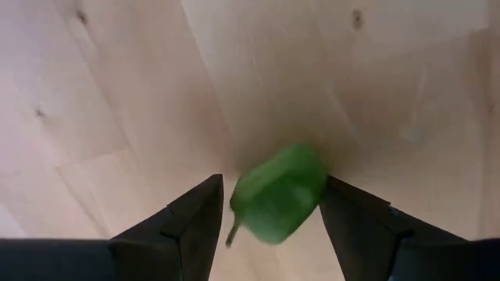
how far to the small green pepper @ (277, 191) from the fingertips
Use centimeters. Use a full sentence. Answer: The straight-line distance between the gripper tips and the small green pepper @ (277, 191) is 1.7 cm.
